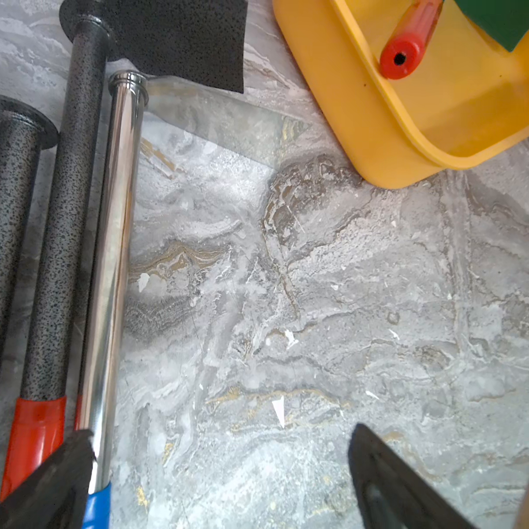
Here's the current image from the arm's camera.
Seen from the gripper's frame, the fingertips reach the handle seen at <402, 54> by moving twelve centimetres right, twelve centimetres up and seventeen centimetres forward.
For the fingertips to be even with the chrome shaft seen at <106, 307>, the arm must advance eight centimetres.
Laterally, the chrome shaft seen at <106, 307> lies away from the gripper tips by seven centimetres left.
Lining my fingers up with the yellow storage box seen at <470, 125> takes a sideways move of twenty-eight centimetres right.
